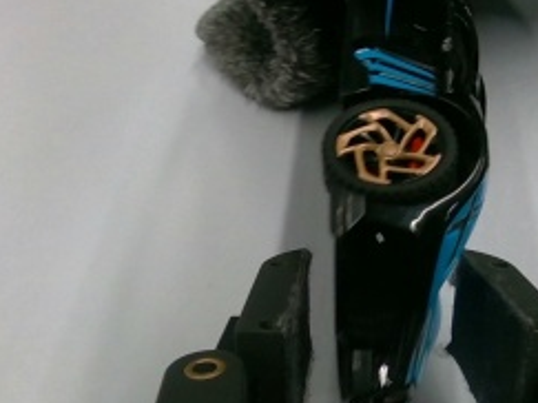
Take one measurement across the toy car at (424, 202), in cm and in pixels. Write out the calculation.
Physical span ≈ 2.2 cm
Opposite edges: (330, 202), (479, 202)
Span in pixels = 479 - 330 = 149 px
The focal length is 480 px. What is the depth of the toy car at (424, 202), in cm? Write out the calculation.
Distance from the camera = focal length × physical span / span in pixels = 480 × 2.2 / 149 = 7.1 cm
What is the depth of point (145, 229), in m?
0.148
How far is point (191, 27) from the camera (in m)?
0.199
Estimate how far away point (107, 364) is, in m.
0.126
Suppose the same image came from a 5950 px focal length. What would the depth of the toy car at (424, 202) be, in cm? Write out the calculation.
Distance from the camera = focal length × physical span / span in pixels = 5950 × 2.2 / 149 = 87.9 cm
